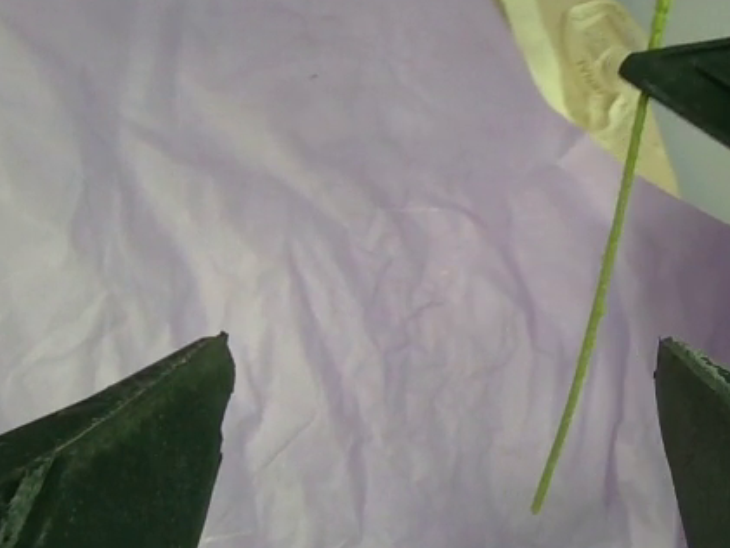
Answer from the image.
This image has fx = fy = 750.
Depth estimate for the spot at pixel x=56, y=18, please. approx. 36.1 cm
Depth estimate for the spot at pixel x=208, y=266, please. approx. 38.7 cm
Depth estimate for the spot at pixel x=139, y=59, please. approx. 38.7 cm
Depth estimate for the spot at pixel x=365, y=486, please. approx. 42.0 cm
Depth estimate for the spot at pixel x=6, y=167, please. approx. 33.5 cm
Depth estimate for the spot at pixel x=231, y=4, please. approx. 43.5 cm
